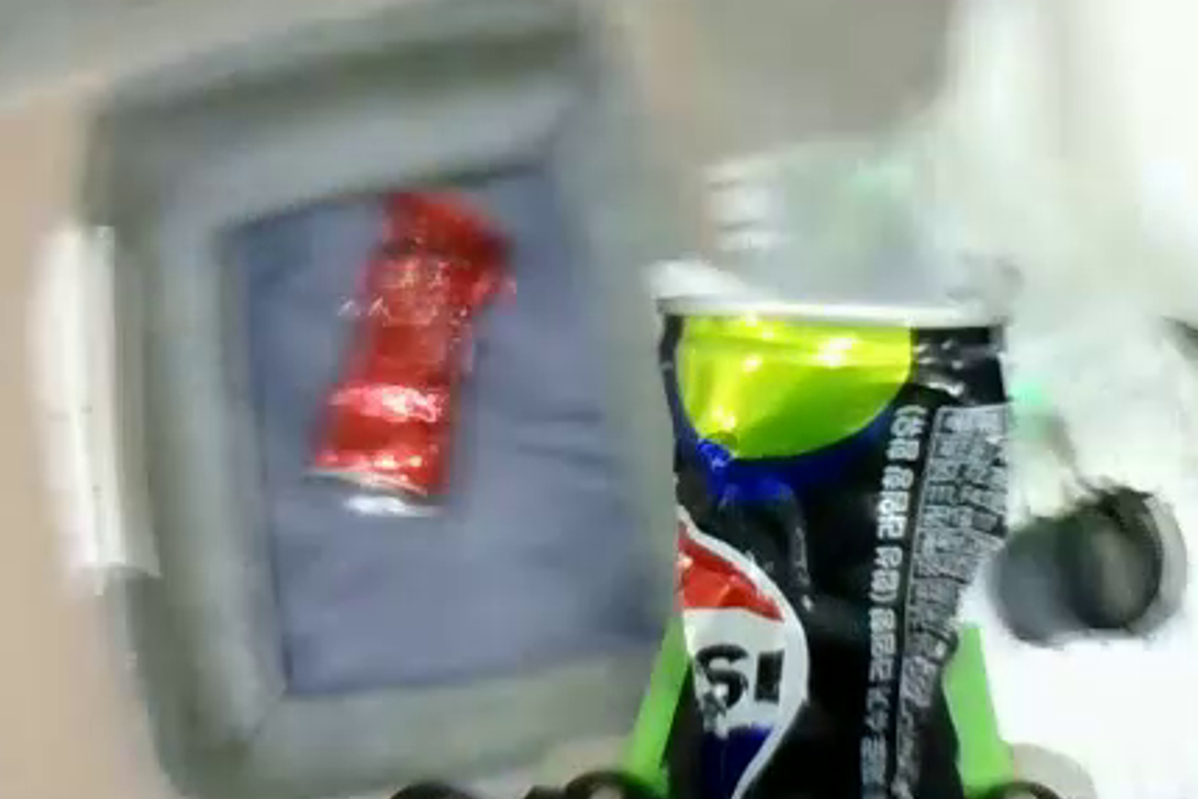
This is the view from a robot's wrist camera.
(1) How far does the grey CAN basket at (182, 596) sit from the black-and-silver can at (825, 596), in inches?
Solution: roughly 12.8 inches
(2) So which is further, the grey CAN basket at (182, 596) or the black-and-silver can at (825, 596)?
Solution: the grey CAN basket
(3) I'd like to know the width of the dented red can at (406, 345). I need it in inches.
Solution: roughly 1.9 inches
